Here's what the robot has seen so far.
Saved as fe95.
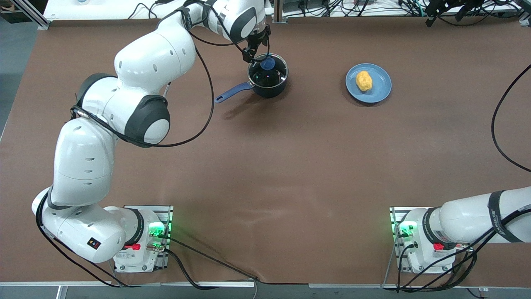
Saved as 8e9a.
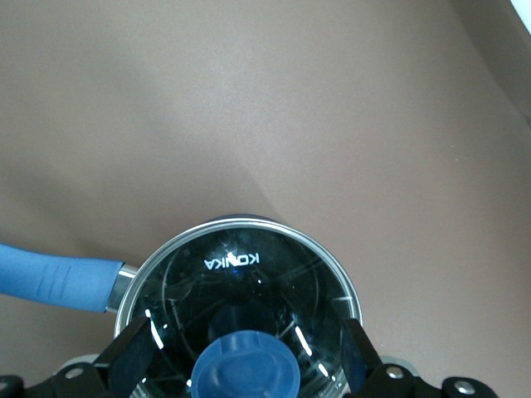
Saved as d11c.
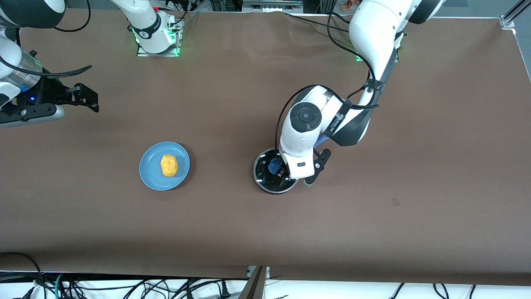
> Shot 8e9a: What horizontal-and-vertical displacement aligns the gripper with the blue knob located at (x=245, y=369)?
0.2 cm to the left, then 3.6 cm down.
